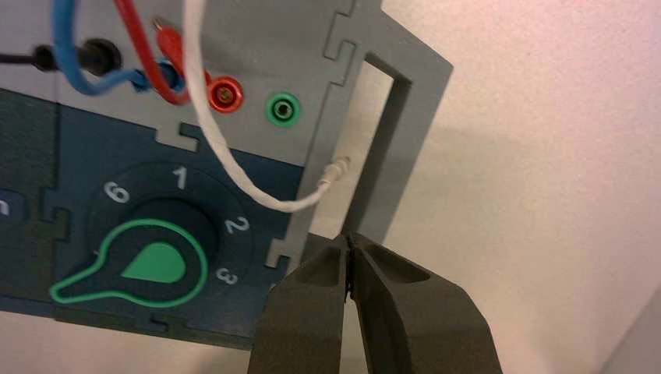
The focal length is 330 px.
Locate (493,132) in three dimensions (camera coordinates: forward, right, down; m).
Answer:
(0.240, 0.120, -0.039)

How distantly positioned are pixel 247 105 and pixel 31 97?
8.0 centimetres

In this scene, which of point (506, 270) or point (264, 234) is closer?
point (264, 234)

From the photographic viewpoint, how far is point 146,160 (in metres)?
0.138

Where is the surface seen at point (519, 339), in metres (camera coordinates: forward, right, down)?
(0.320, 0.185, 0.150)

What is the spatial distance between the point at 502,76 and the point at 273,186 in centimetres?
18.0

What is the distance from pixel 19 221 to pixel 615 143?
0.373m

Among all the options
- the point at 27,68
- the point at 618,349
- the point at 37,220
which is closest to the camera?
the point at 27,68

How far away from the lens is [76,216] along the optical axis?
144mm

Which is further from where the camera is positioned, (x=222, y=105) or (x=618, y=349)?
(x=618, y=349)

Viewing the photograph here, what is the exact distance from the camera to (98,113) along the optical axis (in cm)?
12.9

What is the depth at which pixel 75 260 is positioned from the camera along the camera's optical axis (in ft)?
0.499

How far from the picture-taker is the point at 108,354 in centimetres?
28.3

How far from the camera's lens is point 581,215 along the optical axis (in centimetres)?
27.4

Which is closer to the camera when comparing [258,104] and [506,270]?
[258,104]

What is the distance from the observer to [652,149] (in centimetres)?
25.7

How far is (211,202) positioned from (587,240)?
12.19 inches

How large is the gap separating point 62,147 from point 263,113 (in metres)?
0.082

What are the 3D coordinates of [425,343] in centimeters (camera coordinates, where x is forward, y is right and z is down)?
(7.0, 2.0, 3.3)

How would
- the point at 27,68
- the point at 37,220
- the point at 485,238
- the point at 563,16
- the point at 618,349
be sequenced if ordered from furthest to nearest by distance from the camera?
the point at 618,349 → the point at 485,238 → the point at 563,16 → the point at 37,220 → the point at 27,68

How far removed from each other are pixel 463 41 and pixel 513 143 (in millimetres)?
85

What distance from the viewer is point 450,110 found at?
0.232 meters

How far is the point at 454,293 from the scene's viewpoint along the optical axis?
0.267ft
